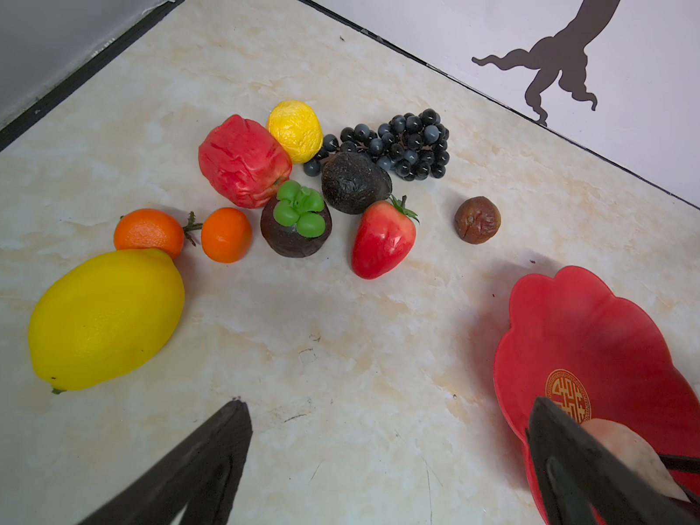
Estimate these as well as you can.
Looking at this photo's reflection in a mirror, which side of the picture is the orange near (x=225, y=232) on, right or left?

right

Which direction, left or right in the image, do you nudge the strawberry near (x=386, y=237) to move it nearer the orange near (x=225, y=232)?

left

